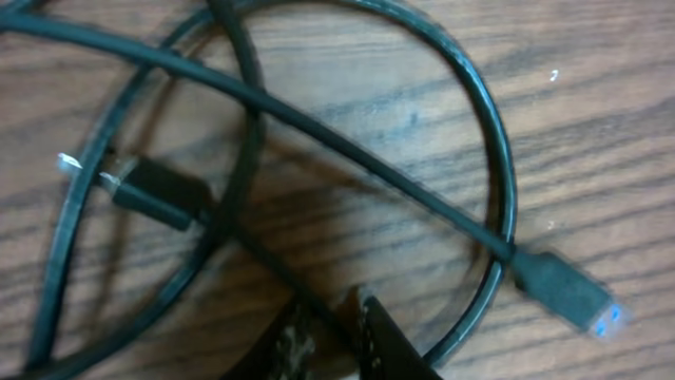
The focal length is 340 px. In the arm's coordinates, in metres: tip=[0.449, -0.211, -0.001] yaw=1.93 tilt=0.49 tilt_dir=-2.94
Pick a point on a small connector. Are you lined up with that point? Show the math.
Small connector: at (575, 297)
Where the gripper would land: (334, 308)
Gap right in the image ~ 0.062 m
Gap up in the image ~ 0.006 m
Image right, in the arm's axes = (cos(yaw), sin(yaw)) = (cos(1.93), sin(1.93)) = (-0.352, 0.936)
Image up, in the arm's axes = (-sin(yaw), cos(yaw)) = (-0.936, -0.352)
Move = gap right * image right + gap up * image up = 0.062 * (-0.352, 0.936) + 0.006 * (-0.936, -0.352) = (-0.027, 0.056) m
Target = tip + move = (0.449, -0.211) + (-0.027, 0.056) = (0.422, -0.155) m
Length of the move = sqrt((-0.027)**2 + 0.056**2) = 0.062 m
Lined up (within 0.02 m)? 0.062 >= 0.02, so no
